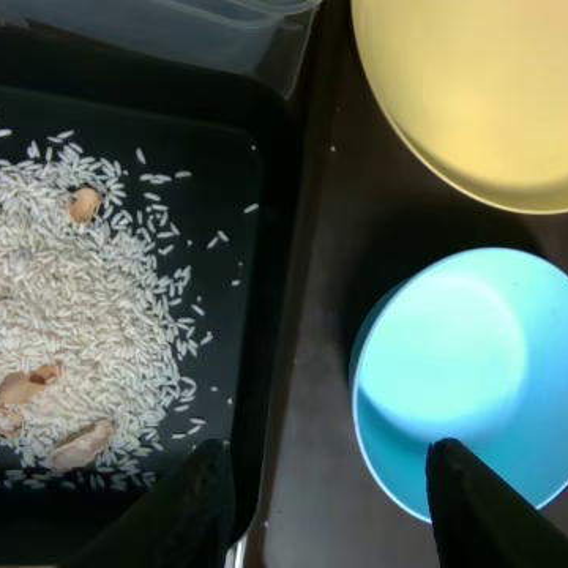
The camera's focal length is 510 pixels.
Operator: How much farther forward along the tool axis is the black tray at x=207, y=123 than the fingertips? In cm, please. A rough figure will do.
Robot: 16cm.
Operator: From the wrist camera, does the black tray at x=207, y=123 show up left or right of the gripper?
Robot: Left.
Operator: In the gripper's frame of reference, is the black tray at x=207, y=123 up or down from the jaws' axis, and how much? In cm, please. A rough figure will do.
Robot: Up by 4cm.
